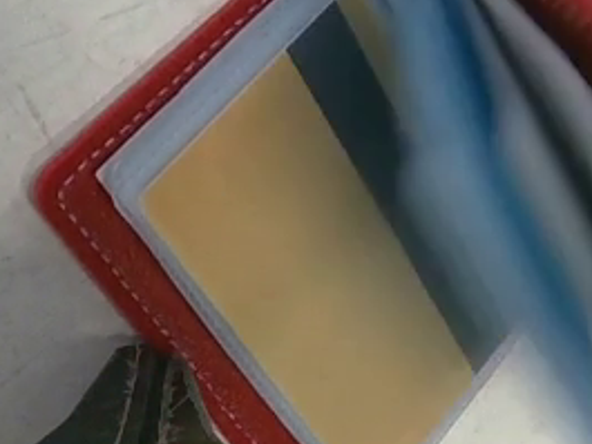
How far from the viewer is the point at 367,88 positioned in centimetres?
16.4

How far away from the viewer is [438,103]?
17.1 centimetres

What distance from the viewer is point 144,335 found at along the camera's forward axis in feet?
0.48

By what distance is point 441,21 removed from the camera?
0.549 ft

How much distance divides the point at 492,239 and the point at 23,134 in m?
0.10

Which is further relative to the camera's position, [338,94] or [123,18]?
[338,94]

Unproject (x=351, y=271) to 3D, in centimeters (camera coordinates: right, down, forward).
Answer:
(1.0, 0.9, 16.9)

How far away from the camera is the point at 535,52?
6.74 inches

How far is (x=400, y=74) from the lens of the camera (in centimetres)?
16.8

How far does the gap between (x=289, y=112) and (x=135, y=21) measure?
32 millimetres

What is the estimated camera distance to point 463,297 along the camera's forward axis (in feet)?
0.62

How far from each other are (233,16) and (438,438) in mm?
104

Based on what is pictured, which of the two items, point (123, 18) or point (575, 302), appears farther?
point (575, 302)

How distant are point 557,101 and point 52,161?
9.8cm

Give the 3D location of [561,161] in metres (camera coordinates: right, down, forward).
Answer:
(0.052, -0.012, 0.182)

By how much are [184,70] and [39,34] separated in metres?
0.03

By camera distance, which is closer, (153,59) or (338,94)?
(153,59)

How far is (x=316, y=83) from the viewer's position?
0.16 meters

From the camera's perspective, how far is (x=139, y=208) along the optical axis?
14.0cm

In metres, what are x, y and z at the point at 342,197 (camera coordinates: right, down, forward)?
(0.008, -0.004, 0.165)

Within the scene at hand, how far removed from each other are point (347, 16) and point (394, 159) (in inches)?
1.14

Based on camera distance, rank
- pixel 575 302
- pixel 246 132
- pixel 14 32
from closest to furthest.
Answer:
pixel 14 32 < pixel 246 132 < pixel 575 302

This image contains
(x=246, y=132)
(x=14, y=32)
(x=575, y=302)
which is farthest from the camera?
(x=575, y=302)
